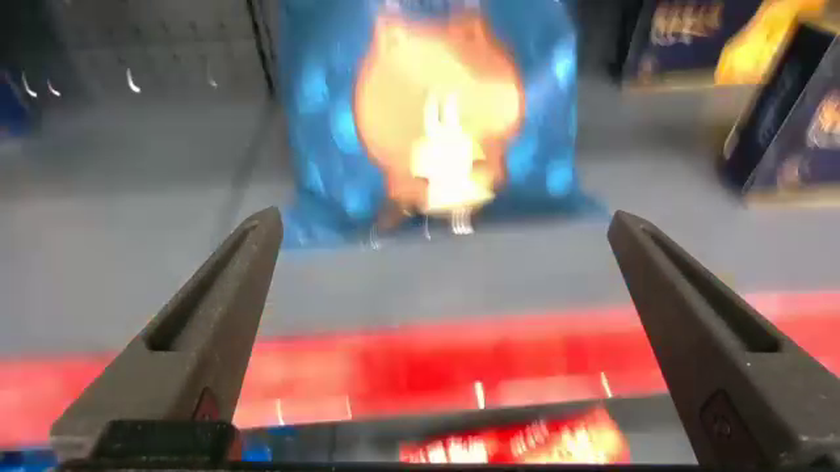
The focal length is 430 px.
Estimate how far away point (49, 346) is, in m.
0.211
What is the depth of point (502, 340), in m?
0.208
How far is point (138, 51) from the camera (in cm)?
38.7
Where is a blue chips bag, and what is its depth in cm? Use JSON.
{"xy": [429, 83], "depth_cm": 20.4}
